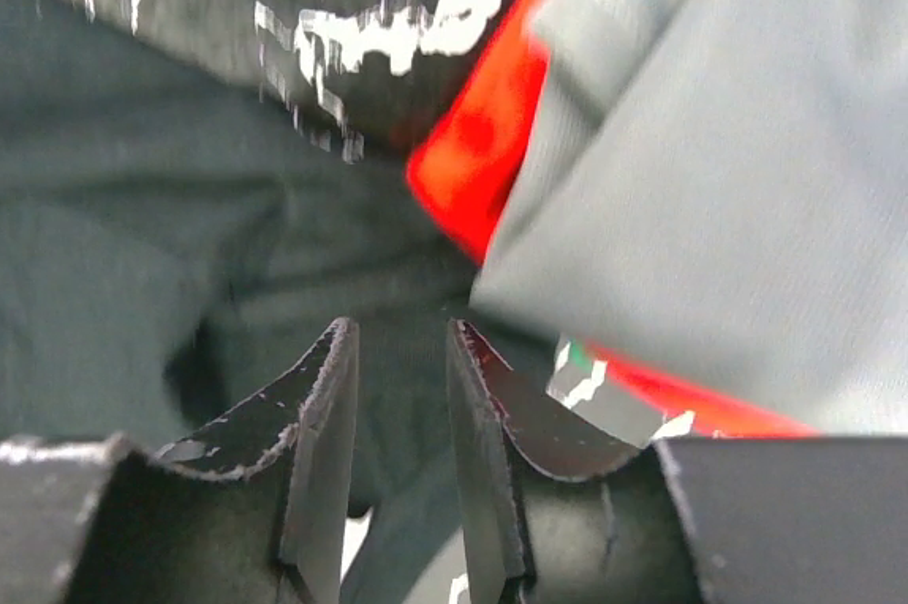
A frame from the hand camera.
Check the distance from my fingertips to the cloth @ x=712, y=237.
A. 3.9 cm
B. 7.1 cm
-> B
